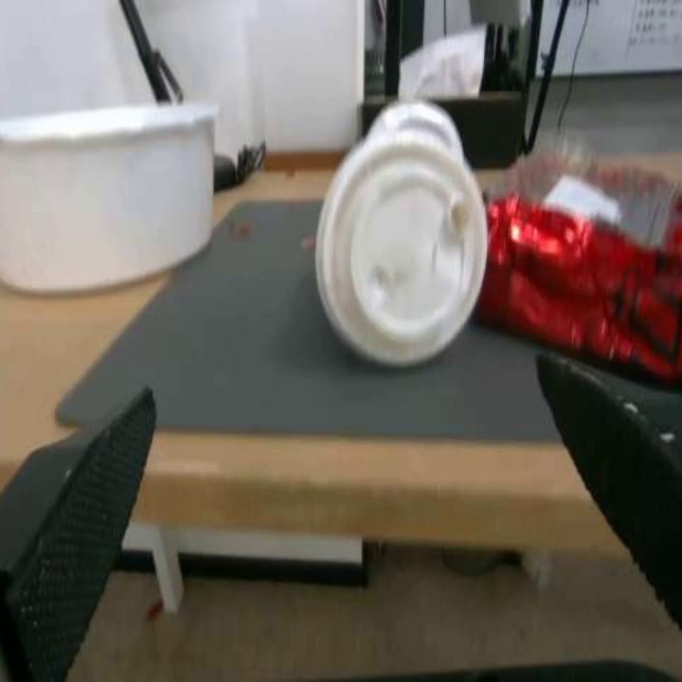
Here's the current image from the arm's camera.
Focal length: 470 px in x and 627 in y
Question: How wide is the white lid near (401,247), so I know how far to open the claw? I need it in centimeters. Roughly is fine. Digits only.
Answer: 9

